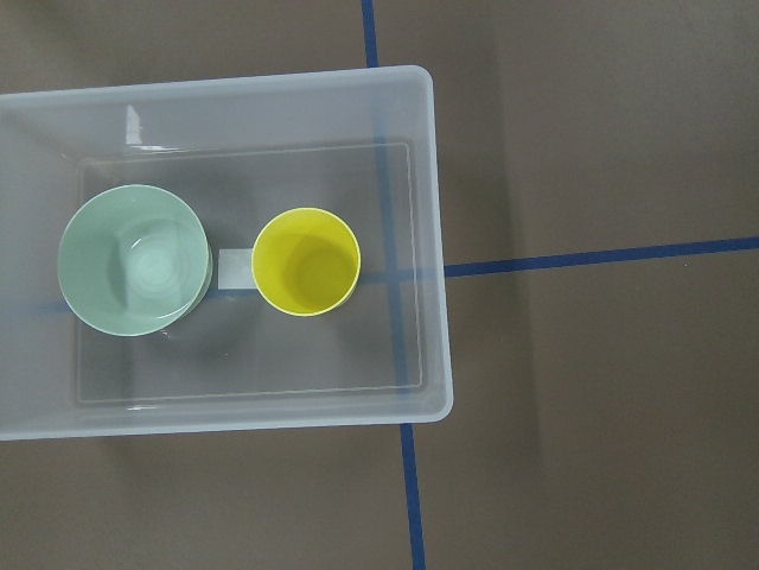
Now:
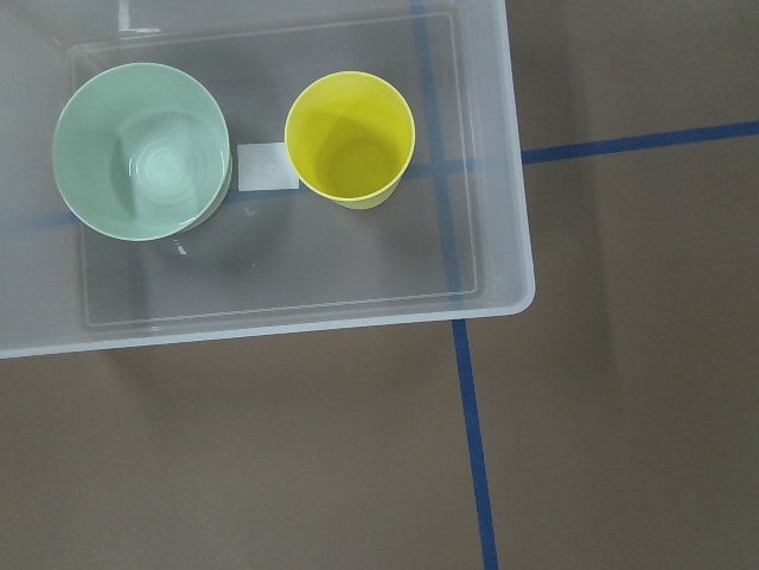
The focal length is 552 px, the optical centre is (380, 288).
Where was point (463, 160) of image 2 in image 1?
[413, 270]
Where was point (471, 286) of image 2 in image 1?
[417, 381]
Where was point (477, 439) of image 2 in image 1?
[416, 521]
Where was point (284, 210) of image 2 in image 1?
[256, 307]
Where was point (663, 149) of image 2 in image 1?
[588, 266]
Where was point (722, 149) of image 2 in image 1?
[640, 268]
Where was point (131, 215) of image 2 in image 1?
[122, 306]
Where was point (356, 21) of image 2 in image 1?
[326, 147]
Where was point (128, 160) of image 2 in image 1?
[124, 259]
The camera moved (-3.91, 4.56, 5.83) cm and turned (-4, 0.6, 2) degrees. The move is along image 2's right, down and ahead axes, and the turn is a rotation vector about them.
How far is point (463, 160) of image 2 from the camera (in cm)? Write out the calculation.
Same point in image 1: (413, 270)
Lens distortion: small
Without the rotation = (413, 270) rotated by (4, -0.6, -2) degrees = (406, 230)
Parallax in y = 230 − 160 = 70 px
Pixels from centre = 230 − 288 = -58 px
Depth = (focal length × move down − pixels from centre × move ahead) / parallax = (552 × 4.56 − (-58) × 5.83) / 70 = (2517.12 − (-338.14)) / 70 = 2855.26 / 70 = 40.8 cm
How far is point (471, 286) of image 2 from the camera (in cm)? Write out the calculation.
Same point in image 1: (417, 381)
Lens distortion: small
Without the rotation = (417, 381) rotated by (4, -0.6, -2) degrees = (413, 340)
Parallax in x = 413 − 471 = -58 px
Pixels from centre = 413 − 380 = 33 px
Depth = (focal length × move right − pixels from centre × move ahead) / parallax = (552 × (-3.91) − 33 × 5.83) / (-58) = (-2158.32 − 192.39) / (-58) = -2350.71 / (-58) = 40.5 cm
